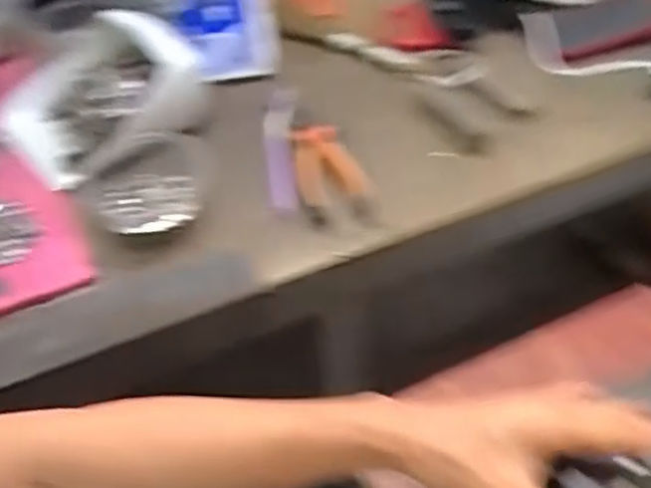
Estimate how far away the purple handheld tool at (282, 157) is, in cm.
66.3
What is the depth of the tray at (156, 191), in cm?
60.4
